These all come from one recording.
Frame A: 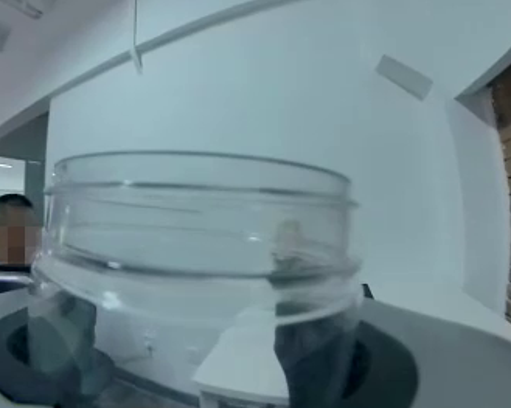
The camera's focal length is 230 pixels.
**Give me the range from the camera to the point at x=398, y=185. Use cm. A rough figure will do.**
roughly 94 centimetres

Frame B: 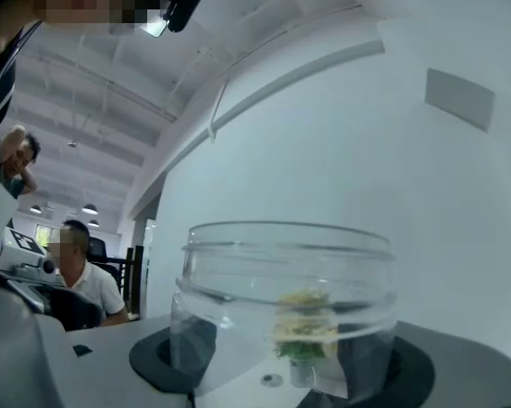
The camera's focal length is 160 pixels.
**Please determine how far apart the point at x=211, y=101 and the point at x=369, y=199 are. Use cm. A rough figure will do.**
roughly 177 centimetres

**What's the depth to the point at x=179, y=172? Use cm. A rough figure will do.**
roughly 159 centimetres

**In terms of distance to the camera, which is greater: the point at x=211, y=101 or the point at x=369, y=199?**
the point at x=211, y=101

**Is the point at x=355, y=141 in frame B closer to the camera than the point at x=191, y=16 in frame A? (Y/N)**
Y

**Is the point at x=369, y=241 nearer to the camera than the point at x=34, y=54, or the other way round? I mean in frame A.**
the point at x=369, y=241

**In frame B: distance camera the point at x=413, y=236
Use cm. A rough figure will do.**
roughly 28 centimetres

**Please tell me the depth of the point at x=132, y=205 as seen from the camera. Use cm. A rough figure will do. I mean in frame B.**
roughly 354 centimetres

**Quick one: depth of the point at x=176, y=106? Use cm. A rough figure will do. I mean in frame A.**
roughly 112 centimetres

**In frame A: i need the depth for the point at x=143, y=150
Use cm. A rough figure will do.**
roughly 117 centimetres

